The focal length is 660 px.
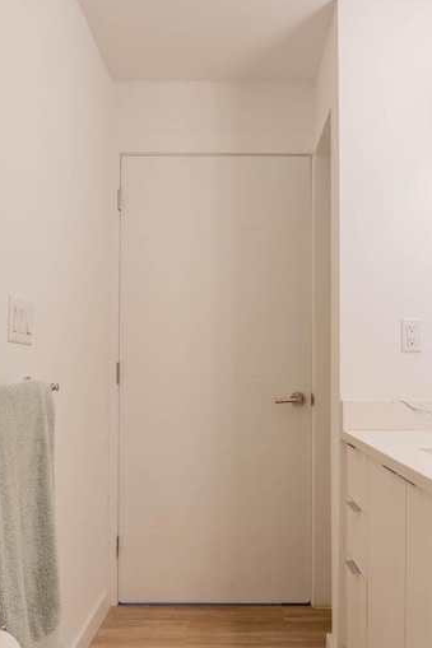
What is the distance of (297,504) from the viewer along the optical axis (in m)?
2.89

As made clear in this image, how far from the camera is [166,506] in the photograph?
291cm

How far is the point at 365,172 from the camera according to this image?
228cm

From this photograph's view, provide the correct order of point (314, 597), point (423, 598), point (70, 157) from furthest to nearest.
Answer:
point (314, 597) > point (70, 157) > point (423, 598)

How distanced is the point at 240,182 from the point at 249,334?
683 millimetres

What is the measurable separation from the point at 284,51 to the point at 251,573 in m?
2.23

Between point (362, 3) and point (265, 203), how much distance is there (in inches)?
35.6

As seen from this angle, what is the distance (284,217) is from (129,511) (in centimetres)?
150

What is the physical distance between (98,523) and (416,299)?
1.53 meters

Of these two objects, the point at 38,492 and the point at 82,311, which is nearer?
the point at 38,492

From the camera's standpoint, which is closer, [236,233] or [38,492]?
[38,492]

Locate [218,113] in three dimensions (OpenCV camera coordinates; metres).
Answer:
(0.01, -0.93, 3.03)

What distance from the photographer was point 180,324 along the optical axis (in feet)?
9.75

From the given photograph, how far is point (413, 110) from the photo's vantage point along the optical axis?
2312 millimetres

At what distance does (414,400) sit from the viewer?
221 centimetres

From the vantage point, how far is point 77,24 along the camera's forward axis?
2.39 metres

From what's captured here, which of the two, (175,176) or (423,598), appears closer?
(423,598)

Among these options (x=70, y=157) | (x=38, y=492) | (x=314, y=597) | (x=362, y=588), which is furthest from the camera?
(x=314, y=597)

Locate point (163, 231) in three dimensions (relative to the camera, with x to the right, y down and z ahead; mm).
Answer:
(-234, -411, 3016)

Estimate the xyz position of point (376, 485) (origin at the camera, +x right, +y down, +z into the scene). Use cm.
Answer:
(42, 42, 166)

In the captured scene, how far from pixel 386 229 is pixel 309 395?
935 mm

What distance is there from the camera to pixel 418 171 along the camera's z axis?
2.29 m

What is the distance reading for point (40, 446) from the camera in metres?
1.56
